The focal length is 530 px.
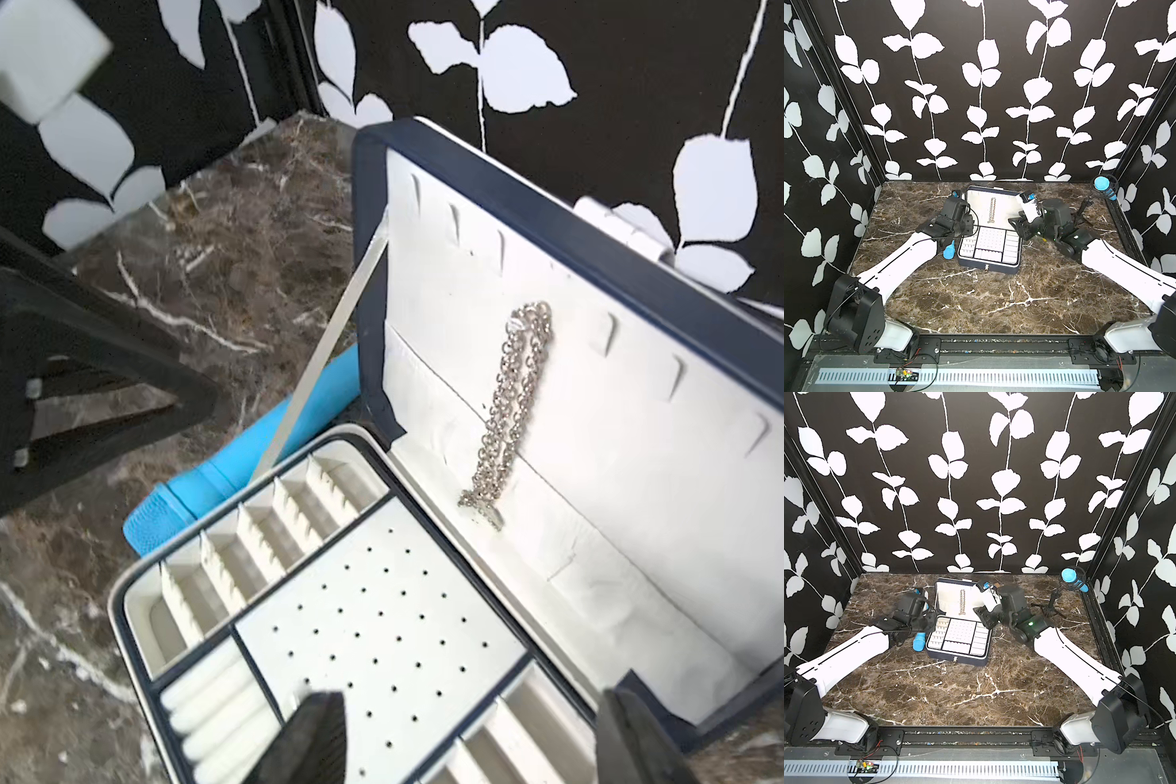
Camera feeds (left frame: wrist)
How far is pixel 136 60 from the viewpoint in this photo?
1.985 ft

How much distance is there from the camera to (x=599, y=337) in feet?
0.545

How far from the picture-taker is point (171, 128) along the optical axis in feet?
2.156

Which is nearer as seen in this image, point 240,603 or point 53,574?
point 240,603

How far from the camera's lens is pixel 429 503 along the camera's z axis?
0.294 meters

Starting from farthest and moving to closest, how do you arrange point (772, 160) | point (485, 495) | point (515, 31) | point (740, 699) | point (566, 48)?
point (515, 31) → point (566, 48) → point (772, 160) → point (485, 495) → point (740, 699)

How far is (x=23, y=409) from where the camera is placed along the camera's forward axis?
159mm

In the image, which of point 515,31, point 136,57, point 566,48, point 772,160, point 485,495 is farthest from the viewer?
point 136,57

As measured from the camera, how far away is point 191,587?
0.952 feet

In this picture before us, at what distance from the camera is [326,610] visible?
26.6cm

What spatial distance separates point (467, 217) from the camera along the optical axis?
198mm

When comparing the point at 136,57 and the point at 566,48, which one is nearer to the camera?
the point at 566,48

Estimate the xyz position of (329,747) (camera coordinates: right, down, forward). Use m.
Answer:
(-0.009, 0.052, 0.084)

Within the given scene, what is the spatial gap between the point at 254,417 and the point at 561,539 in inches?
10.93

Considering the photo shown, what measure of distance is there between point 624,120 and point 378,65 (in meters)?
0.309

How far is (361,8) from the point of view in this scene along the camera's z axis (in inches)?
22.98

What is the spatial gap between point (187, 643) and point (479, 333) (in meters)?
0.199

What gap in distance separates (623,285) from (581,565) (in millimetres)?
124

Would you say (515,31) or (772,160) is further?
(515,31)

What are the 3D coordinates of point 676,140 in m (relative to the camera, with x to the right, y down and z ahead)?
(0.227, -0.186, 0.400)

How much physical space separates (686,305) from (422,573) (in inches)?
6.98

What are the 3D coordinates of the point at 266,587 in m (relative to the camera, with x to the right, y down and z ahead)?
(-0.061, 0.093, 0.279)

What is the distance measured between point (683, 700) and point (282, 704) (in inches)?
6.80
